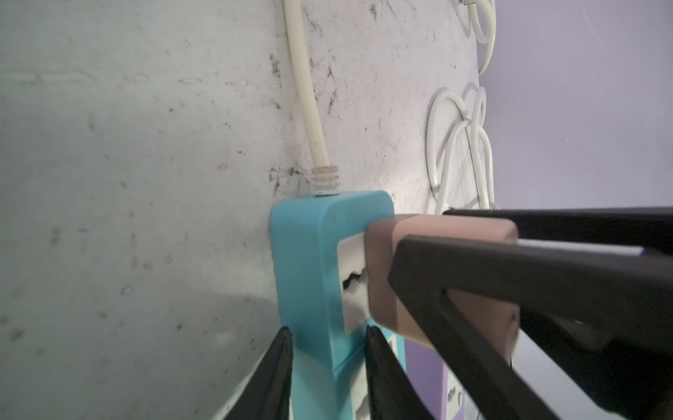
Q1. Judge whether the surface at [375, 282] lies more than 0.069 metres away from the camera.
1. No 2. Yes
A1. 2.

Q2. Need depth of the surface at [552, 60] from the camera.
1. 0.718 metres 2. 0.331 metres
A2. 2.

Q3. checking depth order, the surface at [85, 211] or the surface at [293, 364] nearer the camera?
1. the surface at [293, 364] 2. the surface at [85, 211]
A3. 2.

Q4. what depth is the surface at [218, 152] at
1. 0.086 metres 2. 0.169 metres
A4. 1.

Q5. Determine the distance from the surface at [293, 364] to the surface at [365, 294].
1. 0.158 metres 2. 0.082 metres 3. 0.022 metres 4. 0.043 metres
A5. 4.

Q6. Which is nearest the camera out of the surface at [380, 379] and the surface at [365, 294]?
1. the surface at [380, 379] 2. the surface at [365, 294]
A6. 1.

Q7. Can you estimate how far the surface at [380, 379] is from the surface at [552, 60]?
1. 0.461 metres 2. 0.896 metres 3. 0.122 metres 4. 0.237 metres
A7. 1.

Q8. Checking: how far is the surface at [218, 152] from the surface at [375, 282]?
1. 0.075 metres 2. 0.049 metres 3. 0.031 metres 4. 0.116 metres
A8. 1.

